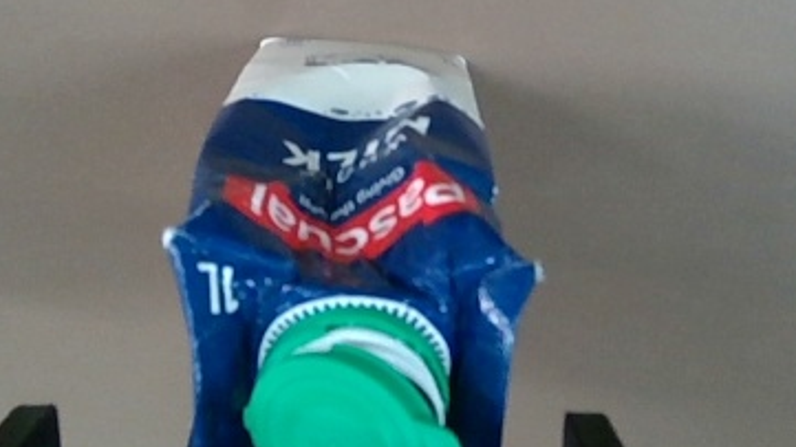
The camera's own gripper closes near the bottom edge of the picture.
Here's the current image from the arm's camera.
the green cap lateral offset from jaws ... 0.6 cm to the right
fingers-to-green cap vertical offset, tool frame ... 2.0 cm up
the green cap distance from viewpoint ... 12.6 cm
